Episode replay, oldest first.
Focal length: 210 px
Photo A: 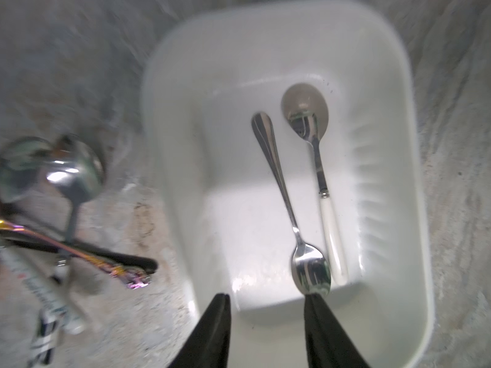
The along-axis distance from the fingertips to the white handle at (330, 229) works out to 94 mm.
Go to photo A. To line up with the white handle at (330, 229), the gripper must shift right.
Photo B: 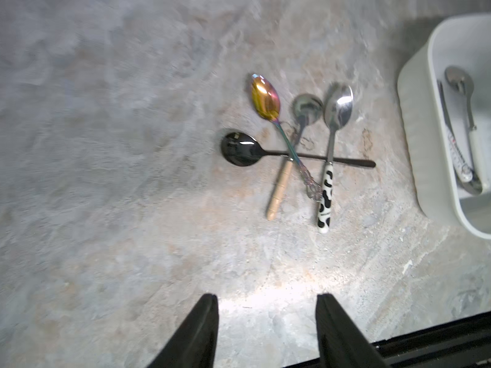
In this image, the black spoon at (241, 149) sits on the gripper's left.
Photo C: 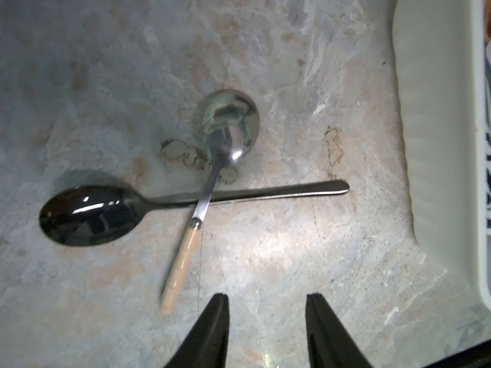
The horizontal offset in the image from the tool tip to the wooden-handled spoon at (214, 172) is 40 mm left.
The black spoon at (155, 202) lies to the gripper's left.
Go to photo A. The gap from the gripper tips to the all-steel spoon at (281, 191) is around 106 mm.
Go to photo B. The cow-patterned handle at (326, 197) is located 196 mm from the end effector's fingertips.
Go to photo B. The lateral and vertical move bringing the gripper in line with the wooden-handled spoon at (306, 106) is 54 mm right and 52 mm up.
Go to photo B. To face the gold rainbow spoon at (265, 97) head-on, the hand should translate 3 mm left and 65 mm up.
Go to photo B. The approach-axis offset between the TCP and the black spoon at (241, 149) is 189 mm.
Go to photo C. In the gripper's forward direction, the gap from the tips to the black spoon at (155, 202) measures 70 mm.
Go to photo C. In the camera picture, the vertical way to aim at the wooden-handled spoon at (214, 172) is up.
